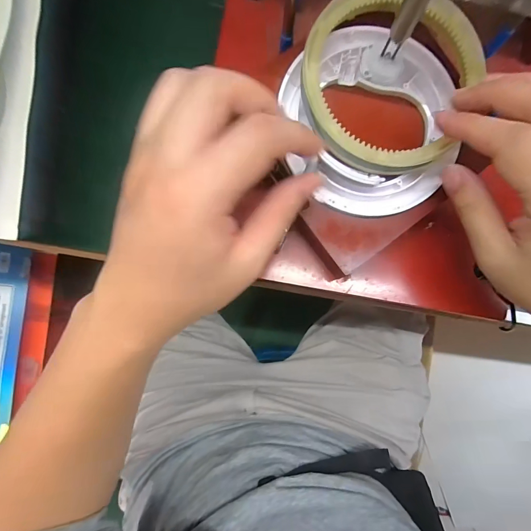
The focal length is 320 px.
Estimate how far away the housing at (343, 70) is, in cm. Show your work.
Endpoints: (368, 25), (368, 218)
Actual size ≈ 13.9 cm
Size in pixels = 218 - 25 = 193 px
Distance from the camera = focal length × actual size / size in pixels = 320 × 13.9 / 193 = 23.0 cm
